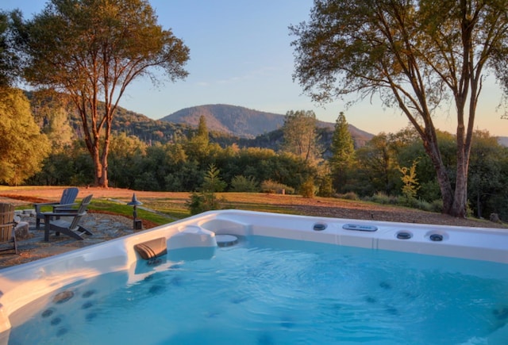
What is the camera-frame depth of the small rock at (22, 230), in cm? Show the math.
Opposite edges: (20, 221), (20, 240)
True size parallel to the image plane: about 22.3 cm
Size in pixels = 240 - 221 = 19 px
Focal length: about 350 px
Distance from the camera = focal length * true size / size in pixels = 350 * 22.3 / 19 = 410.8 cm
